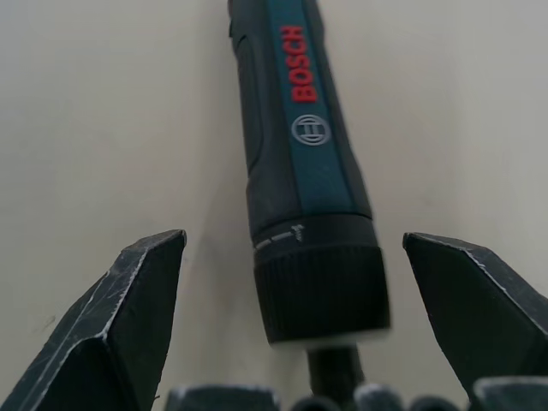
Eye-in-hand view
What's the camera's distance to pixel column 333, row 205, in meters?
0.092 m.
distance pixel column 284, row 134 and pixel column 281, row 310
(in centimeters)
4.8 cm.
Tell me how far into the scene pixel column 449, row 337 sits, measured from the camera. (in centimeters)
8.4 cm.
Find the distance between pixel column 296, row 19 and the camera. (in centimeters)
11.3 cm.
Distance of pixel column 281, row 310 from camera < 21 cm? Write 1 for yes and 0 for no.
1
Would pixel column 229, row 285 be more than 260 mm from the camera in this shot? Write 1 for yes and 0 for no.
0
